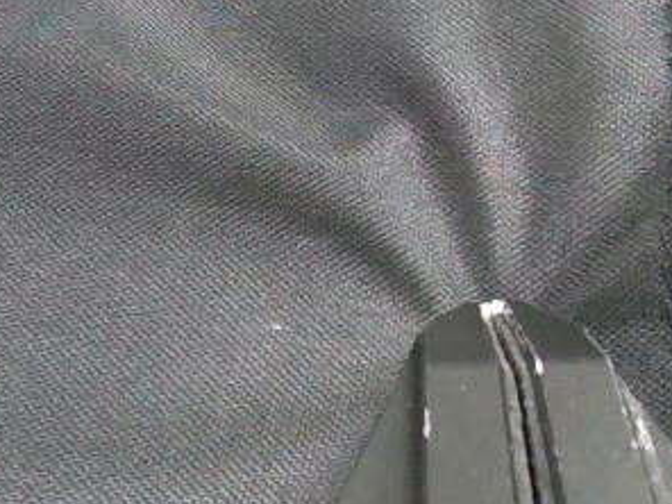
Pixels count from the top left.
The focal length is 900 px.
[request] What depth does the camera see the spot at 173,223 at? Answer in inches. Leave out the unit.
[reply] 4
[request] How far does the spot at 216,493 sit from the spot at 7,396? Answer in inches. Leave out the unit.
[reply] 1
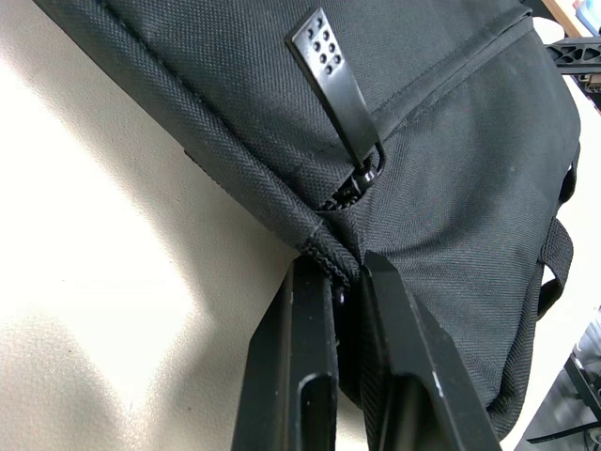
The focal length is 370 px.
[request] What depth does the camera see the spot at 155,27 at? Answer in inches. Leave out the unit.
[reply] 3
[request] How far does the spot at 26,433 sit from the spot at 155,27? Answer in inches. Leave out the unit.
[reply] 3
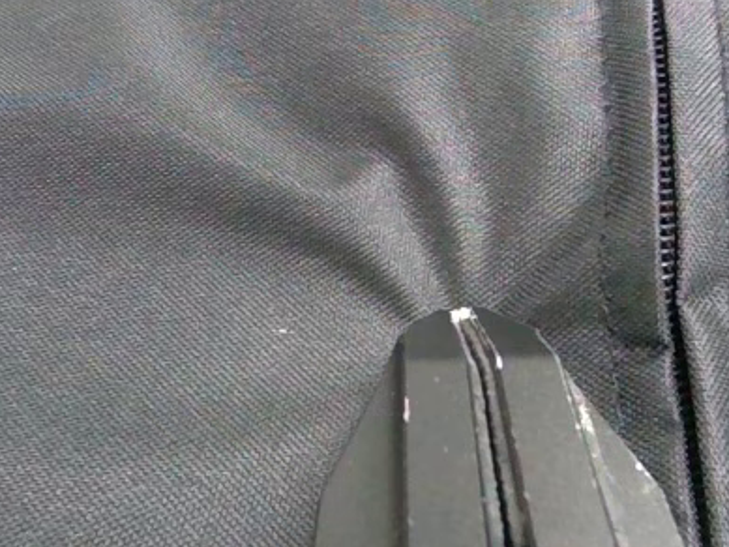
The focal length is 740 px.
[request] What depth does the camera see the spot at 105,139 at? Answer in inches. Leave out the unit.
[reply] 5
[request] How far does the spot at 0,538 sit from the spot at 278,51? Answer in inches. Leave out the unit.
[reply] 3
